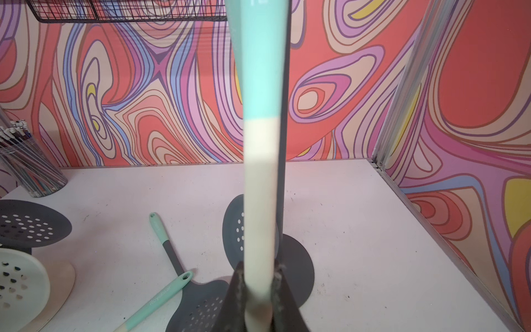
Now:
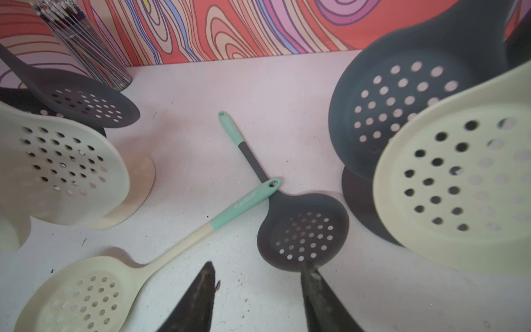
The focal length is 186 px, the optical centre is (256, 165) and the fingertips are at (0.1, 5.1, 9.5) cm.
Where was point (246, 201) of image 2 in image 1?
[161, 296]
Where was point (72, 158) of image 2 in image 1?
out of view
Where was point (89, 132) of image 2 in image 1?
[18, 255]
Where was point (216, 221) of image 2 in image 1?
[131, 321]
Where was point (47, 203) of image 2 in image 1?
out of view
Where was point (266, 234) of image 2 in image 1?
[175, 324]
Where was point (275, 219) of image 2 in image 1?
[185, 308]
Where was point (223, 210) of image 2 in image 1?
[139, 308]
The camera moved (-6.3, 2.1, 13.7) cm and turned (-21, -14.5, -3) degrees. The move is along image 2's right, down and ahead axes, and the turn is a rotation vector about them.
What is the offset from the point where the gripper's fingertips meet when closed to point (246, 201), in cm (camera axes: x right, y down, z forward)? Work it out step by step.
Same point in image 1: (161, 296)
Lens distortion: small
Corrected for the turn = (161, 296) rotated by (21, 14.5, 3) degrees = (221, 203)
Shift in x = 221 − 246 = -25 px
Pixels from centre = 221 − 256 = -35 px
Depth = (focal length × move right − pixels from centre × move ahead) ÷ shift = (186 × (-6.3) − (-35) × 13.7) ÷ (-25) = (-1171.8 − (-479.5)) ÷ (-25) = -692.3 ÷ (-25) = 27.7 cm
Right of the camera ≈ -1.5 cm
Down from the camera ≈ 5.0 cm
Offset = (right, down, depth) − fingertips = (-1.5, 5.0, 27.7) − (0.1, 5.1, 9.5) = (-1.6, -0.1, 18.2) cm
Would the fingertips close on that exact spot? no
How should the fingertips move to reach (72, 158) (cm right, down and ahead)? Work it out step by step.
Same point in image 1: out of view, so can't triangulate
Depth ≈ 20.5 cm
Right of the camera = (x − centre x) × depth ÷ focal length = (72 − 256) × 20.5 ÷ 186 = -20.3 cm
Down from the camera = (y − centre y) × depth ÷ focal length = (158 − 165) × 20.5 ÷ 186 = -0.8 cm
Offset = (right, down, depth) − fingertips = (-20.3, -0.8, 20.5) − (0.1, 5.1, 9.5) = (-20.4, -5.9, 11.0) cm
Would the fingertips close on that exact spot? no
